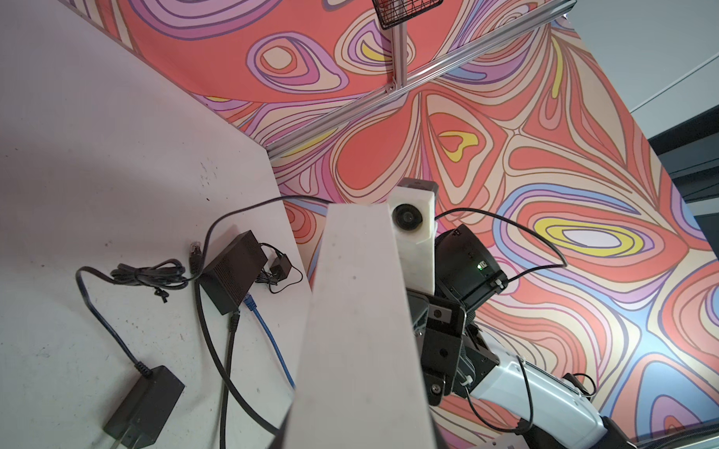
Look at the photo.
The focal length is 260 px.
### Estimate the camera's range to the surface at [278, 238].
65.2 cm

### Guess how far the surface at [142, 171] is from the lens.
34.1 cm

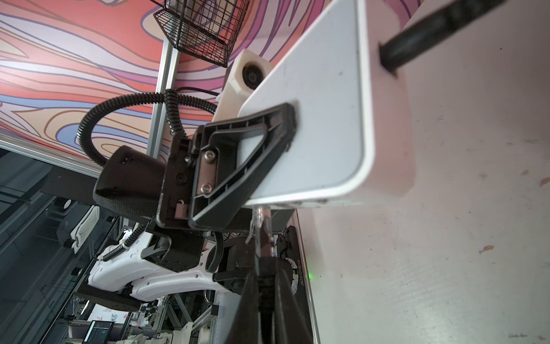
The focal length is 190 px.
### Estimate the camera's range to the surface at [81, 181].
68.1 cm

### Guess how far the surface at [53, 82] is from the lens.
44.9 cm

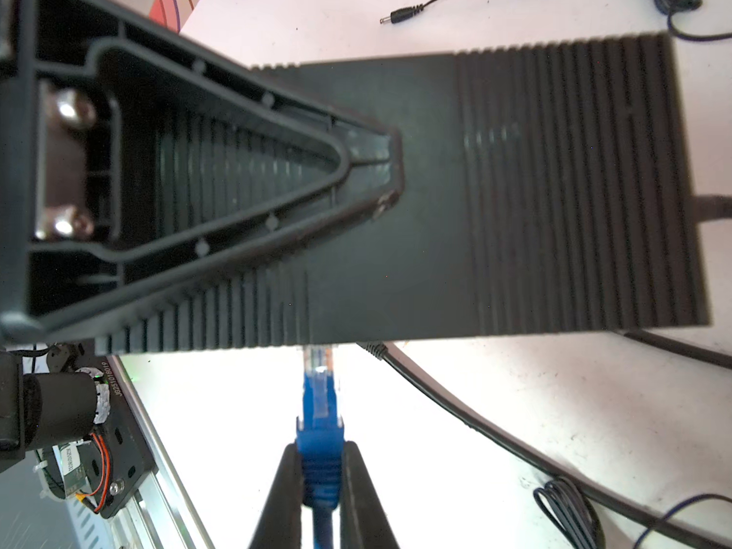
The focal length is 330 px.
### Estimate the camera's range to the surface at [506, 182].
8.2 cm

### Guess how far the surface at [413, 424] is from the lens.
22.2 cm

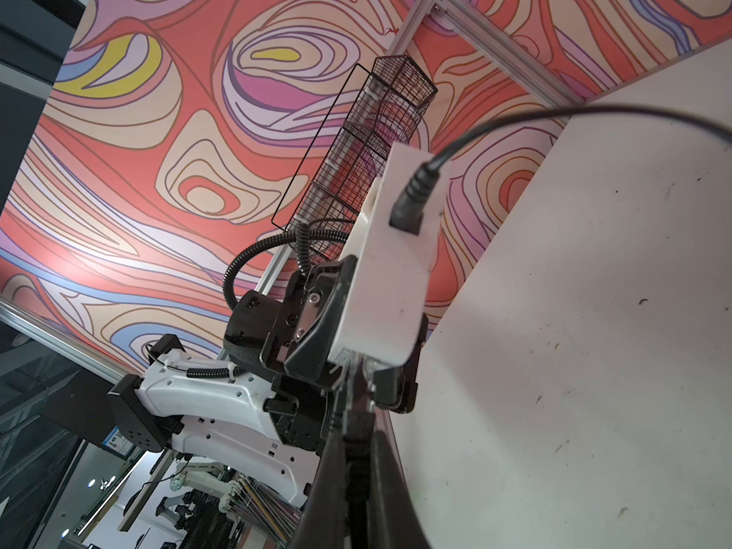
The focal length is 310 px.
### Estimate the camera's range to the surface at [634, 99].
49.7 cm

### Guess how far the surface at [2, 298] is from the lens.
66.4 cm

